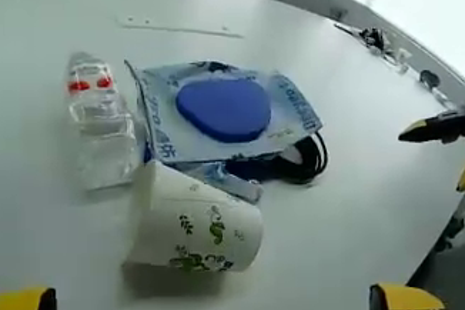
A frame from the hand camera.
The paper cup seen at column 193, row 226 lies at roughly 185 millimetres from the camera.
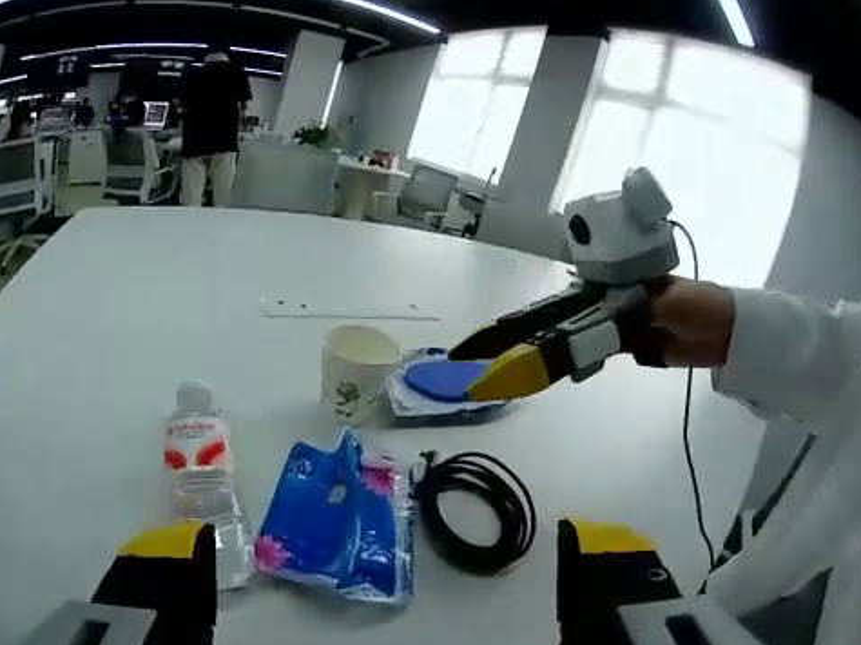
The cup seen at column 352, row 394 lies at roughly 341 millimetres from the camera.
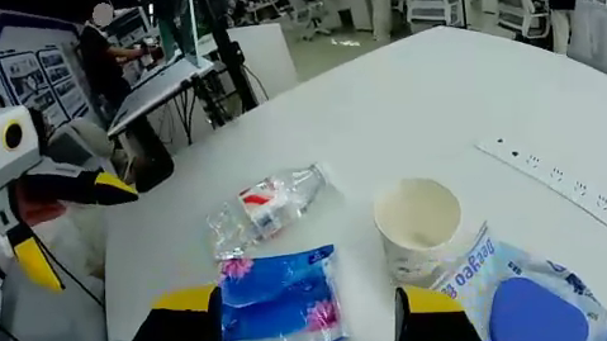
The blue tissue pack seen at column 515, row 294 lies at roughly 155 millimetres from the camera.
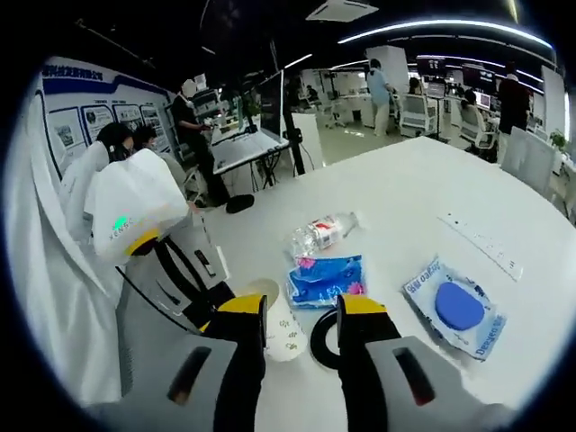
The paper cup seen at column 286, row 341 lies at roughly 148 millimetres from the camera.
